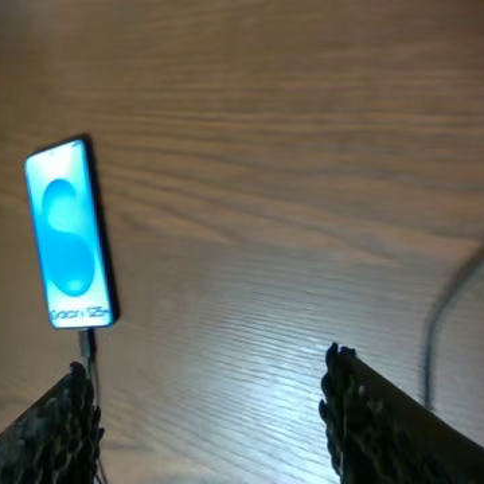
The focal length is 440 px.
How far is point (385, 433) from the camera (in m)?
0.066
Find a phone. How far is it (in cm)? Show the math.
Position in the image: (59, 166)
Endpoints: (55, 144), (85, 327)
Size in pixels = √((85 − 55)² + (327 − 144)²) = 185 px
Actual size ≈ 15.7 cm
Distance = focal length × actual size ÷ size in pixels = 440 × 15.7 ÷ 185 = 37.3 cm
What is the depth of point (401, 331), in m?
0.261
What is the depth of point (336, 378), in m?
0.085
